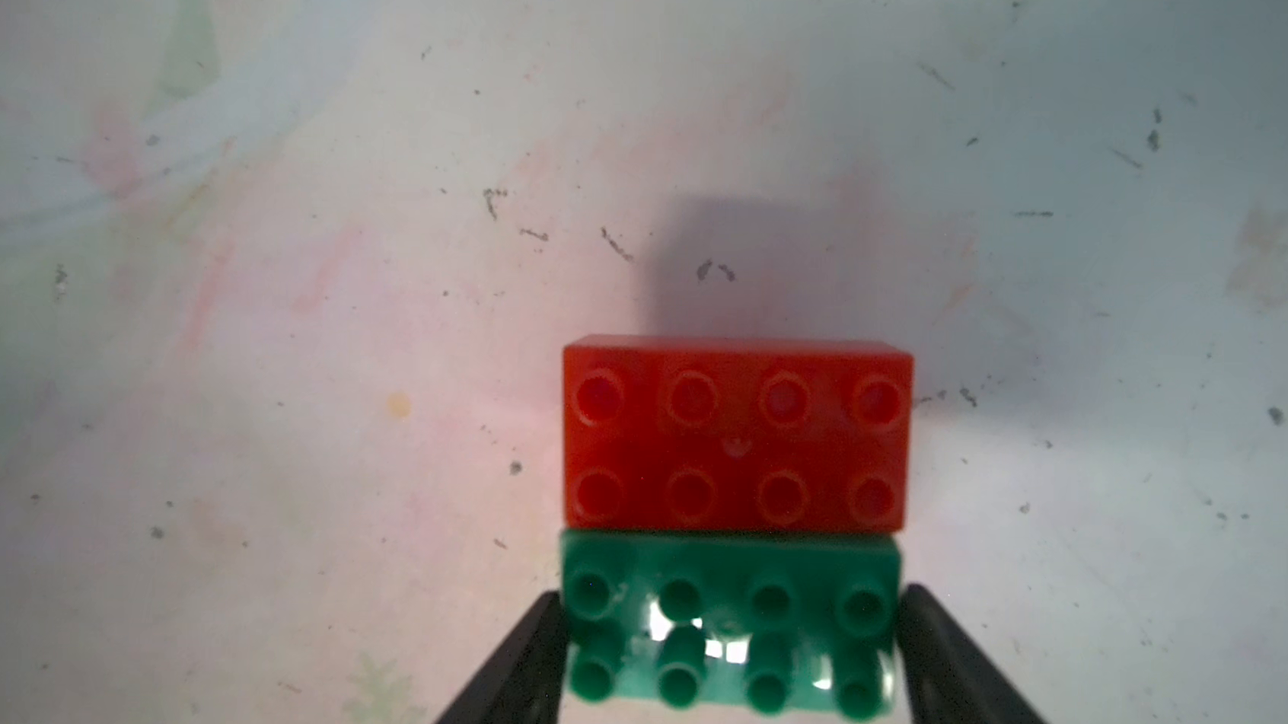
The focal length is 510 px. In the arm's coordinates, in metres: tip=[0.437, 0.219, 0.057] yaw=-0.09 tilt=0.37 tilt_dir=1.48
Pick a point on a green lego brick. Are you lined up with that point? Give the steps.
Green lego brick: pixel (705, 618)
Where the gripper would land: (723, 610)
Offset right in the image ~ -0.003 m
Offset up in the image ~ 0.005 m
Image right, in the arm's axes = (cos(yaw), sin(yaw)) = (cos(-0.09), sin(-0.09)) = (0.996, -0.090)
Image up, in the arm's axes = (-sin(yaw), cos(yaw)) = (0.090, 0.996)
Move = offset right * image right + offset up * image up = -0.003 * (0.996, -0.090) + 0.005 * (0.090, 0.996) = (-0.003, 0.005) m
New position = tip + move = (0.437, 0.219) + (-0.003, 0.005) = (0.434, 0.224) m
Length of the move = sqrt((-0.003)**2 + 0.005**2) = 0.006 m
Lined up (within 0.02 m)? 0.006 < 0.02, so yes
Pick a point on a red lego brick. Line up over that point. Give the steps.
Red lego brick: pixel (715, 435)
Where the gripper would land: (723, 610)
Offset right in the image ~ -0.002 m
Offset up in the image ~ 0.034 m
Image right, in the arm's axes = (cos(yaw), sin(yaw)) = (cos(-0.09), sin(-0.09)) = (0.996, -0.090)
Image up, in the arm's axes = (-sin(yaw), cos(yaw)) = (0.090, 0.996)
Move = offset right * image right + offset up * image up = -0.002 * (0.996, -0.090) + 0.034 * (0.090, 0.996) = (0.001, 0.034) m
New position = tip + move = (0.437, 0.219) + (0.001, 0.034) = (0.438, 0.253) m
Length of the move = sqrt(0.001**2 + 0.034**2) = 0.034 m
Already lined up (within 0.02 m)? 0.034 >= 0.02, so no
